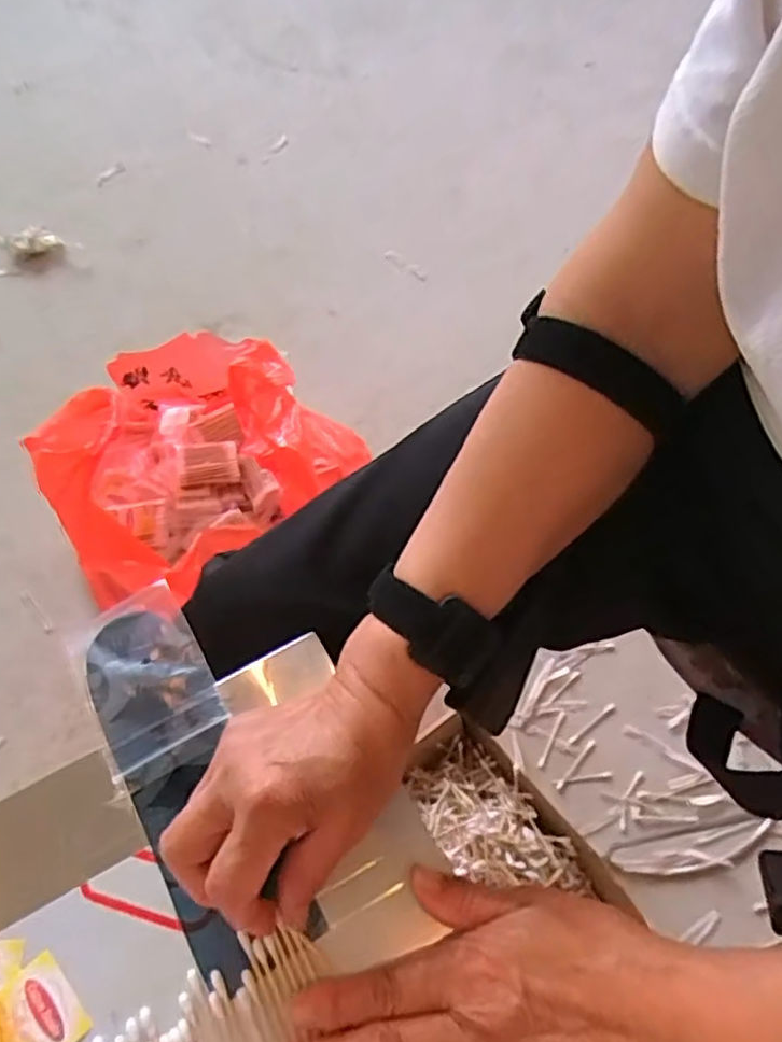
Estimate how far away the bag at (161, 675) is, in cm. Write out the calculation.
Edges: (104, 612), (180, 766)
Real size: about 9.6 cm
Size in the image = sqrt((180 - 104)^2 + (766 - 612)^2) = 172 px
Focal length: about 690 px
Depth = focal length * real size / size in the image = 690 * 9.6 / 172 = 38.5 cm
